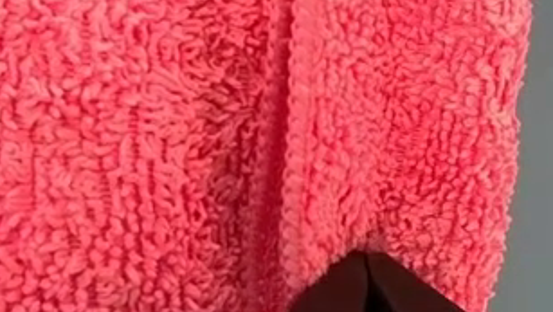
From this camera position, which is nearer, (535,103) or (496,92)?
(496,92)

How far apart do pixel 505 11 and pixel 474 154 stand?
2.5cm

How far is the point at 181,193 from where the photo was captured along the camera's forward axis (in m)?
0.095

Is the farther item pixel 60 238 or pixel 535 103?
pixel 535 103

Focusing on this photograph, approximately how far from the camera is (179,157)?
9.5cm

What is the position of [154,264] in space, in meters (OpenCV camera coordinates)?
(-0.020, 0.017, 0.094)

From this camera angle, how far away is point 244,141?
99 millimetres

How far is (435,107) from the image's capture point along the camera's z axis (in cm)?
10.3

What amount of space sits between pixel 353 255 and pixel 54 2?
63 mm

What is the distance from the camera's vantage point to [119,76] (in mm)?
90

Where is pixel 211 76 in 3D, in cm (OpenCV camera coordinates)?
(-1.0, -1.3, 9.6)

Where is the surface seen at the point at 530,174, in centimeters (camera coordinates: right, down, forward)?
(6.2, 0.4, 13.9)

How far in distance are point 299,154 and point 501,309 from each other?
0.246 feet

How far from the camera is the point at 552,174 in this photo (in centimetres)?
14.3

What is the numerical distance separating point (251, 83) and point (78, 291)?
0.043 metres

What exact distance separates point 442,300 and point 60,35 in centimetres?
6.7

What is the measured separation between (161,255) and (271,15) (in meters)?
0.043

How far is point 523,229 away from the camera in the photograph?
13.9 centimetres

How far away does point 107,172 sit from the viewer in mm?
90

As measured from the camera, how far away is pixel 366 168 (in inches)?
4.07

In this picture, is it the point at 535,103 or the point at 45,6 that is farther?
the point at 535,103
